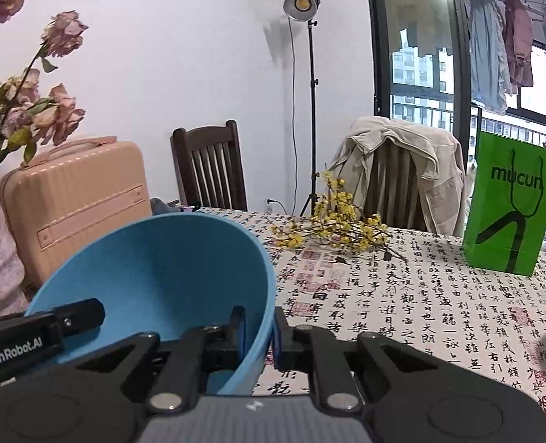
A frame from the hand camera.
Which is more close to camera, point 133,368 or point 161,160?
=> point 133,368
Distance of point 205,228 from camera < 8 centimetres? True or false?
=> false
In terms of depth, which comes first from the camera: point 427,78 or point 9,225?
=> point 9,225
